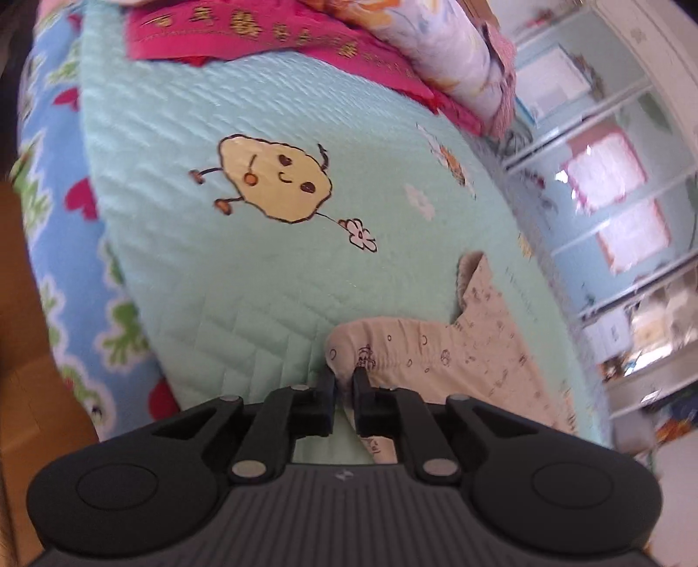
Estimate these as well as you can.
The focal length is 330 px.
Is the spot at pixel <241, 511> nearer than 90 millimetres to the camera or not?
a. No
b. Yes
b. Yes

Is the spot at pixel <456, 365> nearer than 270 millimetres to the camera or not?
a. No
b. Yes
b. Yes

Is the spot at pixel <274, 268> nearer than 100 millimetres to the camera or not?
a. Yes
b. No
b. No

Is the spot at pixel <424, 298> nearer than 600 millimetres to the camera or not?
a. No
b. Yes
b. Yes

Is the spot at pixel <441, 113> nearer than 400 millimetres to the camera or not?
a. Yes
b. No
b. No

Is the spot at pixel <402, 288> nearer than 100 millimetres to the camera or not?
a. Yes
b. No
b. No

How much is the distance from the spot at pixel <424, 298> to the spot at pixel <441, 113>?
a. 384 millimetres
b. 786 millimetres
b. 786 millimetres

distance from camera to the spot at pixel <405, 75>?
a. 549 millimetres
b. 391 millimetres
a. 549 millimetres

